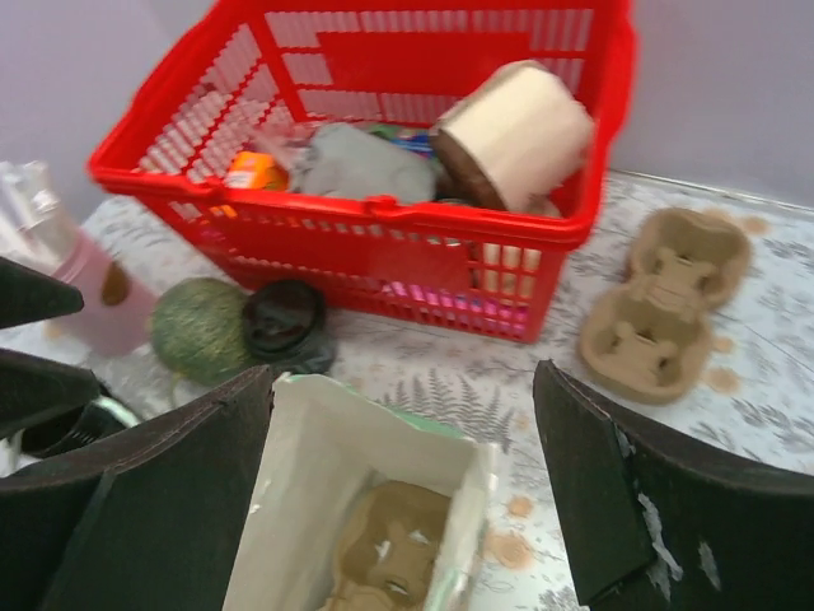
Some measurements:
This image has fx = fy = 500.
What direction, left or right, puts the gripper in line with the green netted melon?
Left
Figure out the distance from the fingertips to the brown pulp cup carrier near 645,340.
Approximately 42.0 cm
